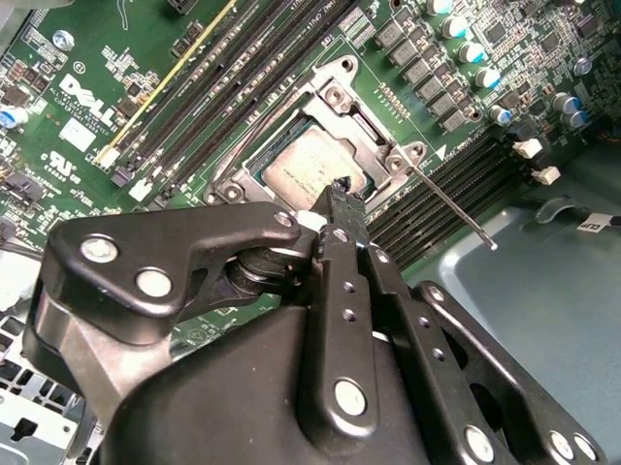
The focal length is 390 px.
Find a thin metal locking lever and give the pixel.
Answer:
(452, 203)

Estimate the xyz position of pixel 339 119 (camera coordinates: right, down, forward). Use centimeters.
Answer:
(1.4, -5.2, 18.0)

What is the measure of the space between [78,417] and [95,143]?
0.454 ft

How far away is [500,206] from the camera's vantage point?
0.710ft

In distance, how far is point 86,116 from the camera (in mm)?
180

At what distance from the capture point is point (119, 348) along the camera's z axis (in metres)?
0.067

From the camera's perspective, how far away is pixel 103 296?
0.065 meters

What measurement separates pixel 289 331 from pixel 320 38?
0.136m

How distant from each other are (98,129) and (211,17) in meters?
0.076

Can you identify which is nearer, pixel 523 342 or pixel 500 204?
pixel 523 342

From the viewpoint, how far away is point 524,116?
7.50 inches

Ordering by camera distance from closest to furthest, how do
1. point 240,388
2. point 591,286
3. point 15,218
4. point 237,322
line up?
point 240,388
point 591,286
point 15,218
point 237,322

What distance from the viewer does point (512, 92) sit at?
183mm

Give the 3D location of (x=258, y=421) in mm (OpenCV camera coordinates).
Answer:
(-8, 30, 60)

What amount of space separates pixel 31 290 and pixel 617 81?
34.6 cm

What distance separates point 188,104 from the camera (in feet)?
0.579

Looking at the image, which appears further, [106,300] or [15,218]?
[15,218]

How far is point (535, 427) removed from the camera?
80 millimetres
